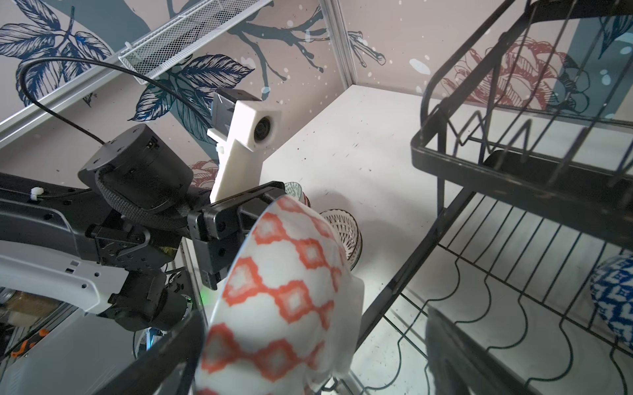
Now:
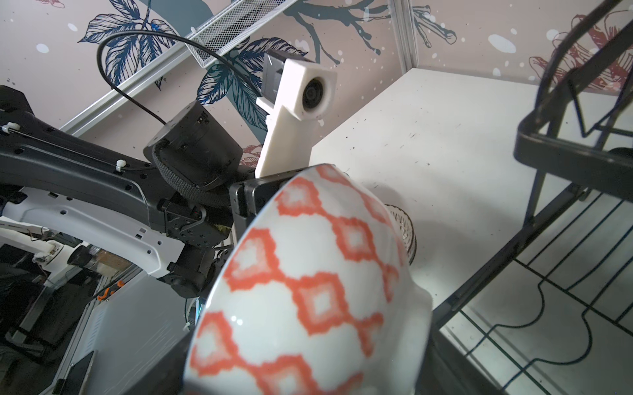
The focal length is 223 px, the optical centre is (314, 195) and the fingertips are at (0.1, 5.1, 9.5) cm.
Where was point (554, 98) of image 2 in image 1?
[430, 121]
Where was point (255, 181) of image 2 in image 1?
[213, 207]
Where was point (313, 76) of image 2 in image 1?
[262, 116]
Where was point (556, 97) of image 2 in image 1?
[432, 120]
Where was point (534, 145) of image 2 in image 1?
[422, 156]
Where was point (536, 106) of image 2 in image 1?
[421, 126]
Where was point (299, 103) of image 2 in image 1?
[251, 139]
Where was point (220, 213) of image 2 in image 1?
[166, 235]
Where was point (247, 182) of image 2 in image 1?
[205, 209]
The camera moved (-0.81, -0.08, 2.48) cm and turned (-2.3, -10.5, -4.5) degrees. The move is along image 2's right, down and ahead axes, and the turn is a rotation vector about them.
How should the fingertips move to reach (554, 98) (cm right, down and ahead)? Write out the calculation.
Match in image 1: (430, 121)
Lens distortion: small
Corrected for the turn = (430, 121) rotated by (2.3, 10.5, 4.5) degrees = (497, 113)
Disparity in x = 497 − 554 = -57 px
Pixels from centre = 497 − 314 = 183 px
Depth = (focal length × move right − pixels from centre × move ahead) ÷ disparity = (223 × (-0.81) − 183 × 2.48) ÷ (-57) = (-180.63 − 453.84) ÷ (-57) = -634.47 ÷ (-57) = 11.1 cm
Right of the camera ≈ 12.0 cm
Down from the camera ≈ -4.5 cm
From the fingertips = (right, down, depth) − fingertips = (12.0, -4.5, 11.1) − (0.1, 5.1, 9.5) = (11.9, -9.6, 1.6) cm
Between the fingers? no
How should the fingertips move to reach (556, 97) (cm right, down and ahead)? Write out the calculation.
Match in image 1: (432, 120)
Lens distortion: small
Corrected for the turn = (432, 120) rotated by (2.3, 10.5, 4.5) degrees = (500, 112)
Disparity in x = 500 − 556 = -56 px
Pixels from centre = 500 − 314 = 186 px
Depth = (focal length × move right − pixels from centre × move ahead) ÷ disparity = (223 × (-0.81) − 186 × 2.48) ÷ (-56) = (-180.63 − 461.28) ÷ (-56) = -641.91 ÷ (-56) = 11.5 cm
Right of the camera ≈ 12.5 cm
Down from the camera ≈ -4.7 cm
From the fingertips = (right, down, depth) − fingertips = (12.5, -4.7, 11.5) − (0.1, 5.1, 9.5) = (12.4, -9.8, 2.0) cm
Between the fingers? no
